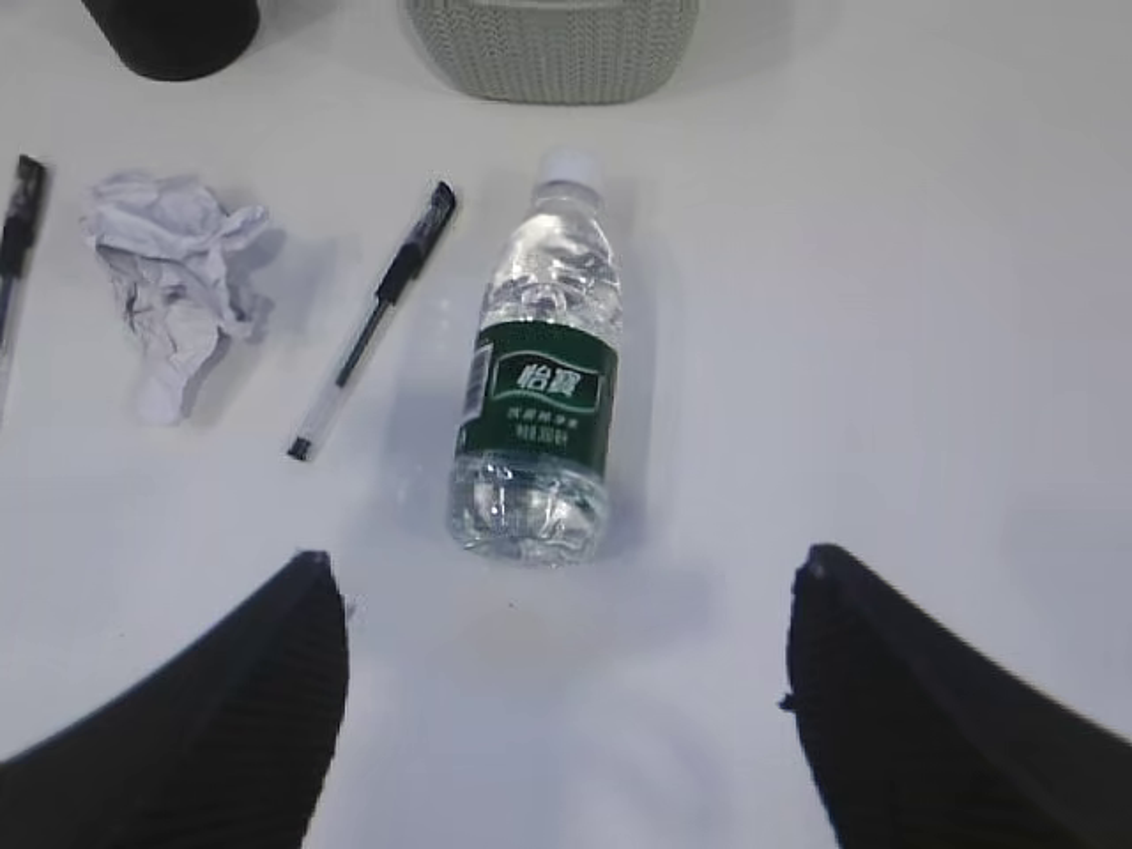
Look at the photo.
Question: I need the length of the bottle @ [540, 397]. Use centimetres. Round it.
Answer: 17

Question: Not the length, the width: how wide is the bottle @ [540, 397]? Use centimetres. Round it.
Answer: 6

Question: Looking at this photo, is the bottle @ [540, 397] or the pen @ [372, 321] farther from where the picture was taken?
Answer: pen

Question: I want to know how far the paper @ [174, 283] is from the camera. Use centimetres. Round it.
Answer: 37

